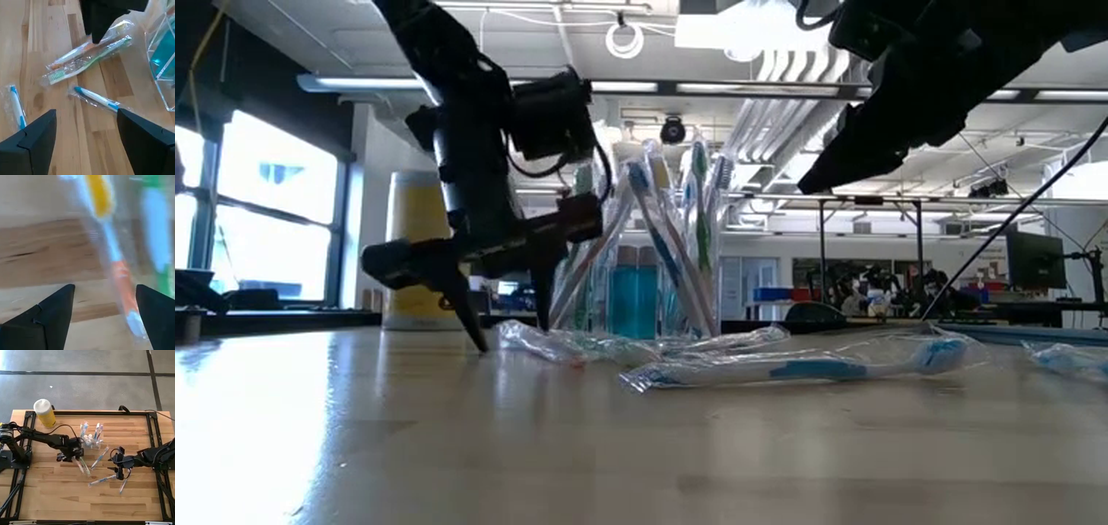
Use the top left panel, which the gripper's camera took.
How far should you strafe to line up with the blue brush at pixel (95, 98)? 2.3 centimetres right
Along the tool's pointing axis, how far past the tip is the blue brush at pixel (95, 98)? 12.8 centimetres
